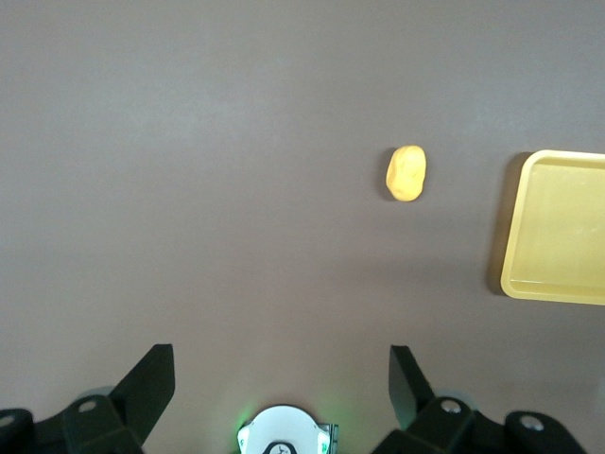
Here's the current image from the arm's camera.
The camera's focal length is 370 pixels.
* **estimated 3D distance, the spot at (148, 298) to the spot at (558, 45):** 32.3 in
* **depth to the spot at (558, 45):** 22.8 in
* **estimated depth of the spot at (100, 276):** 26.6 in
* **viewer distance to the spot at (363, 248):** 25.6 in
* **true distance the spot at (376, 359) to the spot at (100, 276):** 21.2 in
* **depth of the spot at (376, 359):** 27.1 in
